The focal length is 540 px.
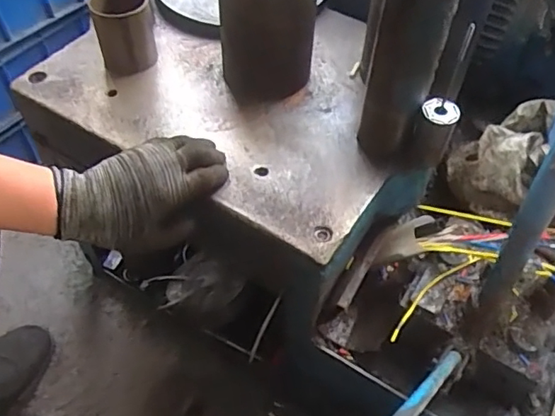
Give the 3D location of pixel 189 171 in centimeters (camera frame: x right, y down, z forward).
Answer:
(-8.9, -3.7, 54.5)

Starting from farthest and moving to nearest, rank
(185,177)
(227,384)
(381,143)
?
1. (227,384)
2. (381,143)
3. (185,177)

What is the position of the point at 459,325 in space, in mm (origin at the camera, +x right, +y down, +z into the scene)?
(197, 127, 583)

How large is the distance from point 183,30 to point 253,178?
292mm

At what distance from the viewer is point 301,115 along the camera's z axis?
2.139 feet

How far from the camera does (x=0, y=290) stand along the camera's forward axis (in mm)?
968

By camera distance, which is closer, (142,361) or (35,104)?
(35,104)

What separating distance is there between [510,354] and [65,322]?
717mm

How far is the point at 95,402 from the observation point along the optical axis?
0.867 m

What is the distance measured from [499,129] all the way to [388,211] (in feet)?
0.728

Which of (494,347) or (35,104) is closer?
(494,347)

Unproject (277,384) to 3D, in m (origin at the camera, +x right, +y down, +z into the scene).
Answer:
(0.001, 0.267, 0.818)

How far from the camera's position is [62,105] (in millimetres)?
656

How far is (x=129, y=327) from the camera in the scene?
0.944 meters

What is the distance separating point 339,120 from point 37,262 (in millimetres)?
663

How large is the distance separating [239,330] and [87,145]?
0.392 metres

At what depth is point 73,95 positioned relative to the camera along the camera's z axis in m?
0.666

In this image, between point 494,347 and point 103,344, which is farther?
point 103,344

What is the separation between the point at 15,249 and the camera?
3.336ft

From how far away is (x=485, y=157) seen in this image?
2.283 ft

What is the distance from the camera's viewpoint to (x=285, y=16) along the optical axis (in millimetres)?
587

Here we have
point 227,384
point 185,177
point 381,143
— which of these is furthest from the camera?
point 227,384

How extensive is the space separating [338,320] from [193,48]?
0.408 metres
